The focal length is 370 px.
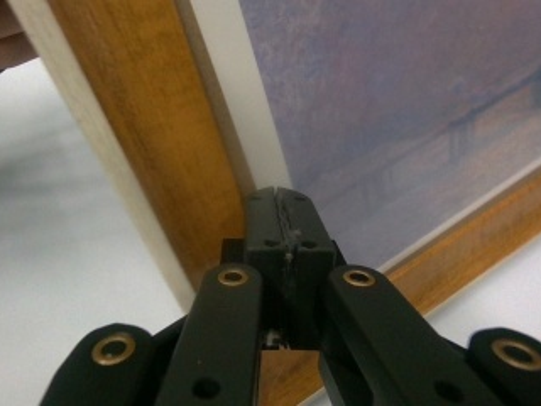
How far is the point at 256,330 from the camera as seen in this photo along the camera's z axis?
5.9 cm

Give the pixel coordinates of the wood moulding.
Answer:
(151,134)

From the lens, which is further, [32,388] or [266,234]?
[32,388]

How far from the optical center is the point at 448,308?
17.7 cm

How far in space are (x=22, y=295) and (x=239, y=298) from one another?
167mm

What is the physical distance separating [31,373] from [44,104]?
0.198 meters

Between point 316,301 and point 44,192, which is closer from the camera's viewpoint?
point 316,301

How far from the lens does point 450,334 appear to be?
17.0 centimetres

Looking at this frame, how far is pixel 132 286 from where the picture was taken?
180 millimetres

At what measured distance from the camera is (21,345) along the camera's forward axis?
16.2cm

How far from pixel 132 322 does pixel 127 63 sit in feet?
0.432

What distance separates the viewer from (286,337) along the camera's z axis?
83 mm

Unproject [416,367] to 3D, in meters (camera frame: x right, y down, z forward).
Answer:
(0.020, 0.023, 0.053)

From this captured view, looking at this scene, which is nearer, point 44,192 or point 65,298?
point 65,298

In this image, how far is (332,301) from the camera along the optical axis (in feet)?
0.234

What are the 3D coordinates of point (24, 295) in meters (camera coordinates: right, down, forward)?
(-0.126, 0.047, 0.177)

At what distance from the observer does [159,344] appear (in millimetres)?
61

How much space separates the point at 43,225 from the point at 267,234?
175 millimetres
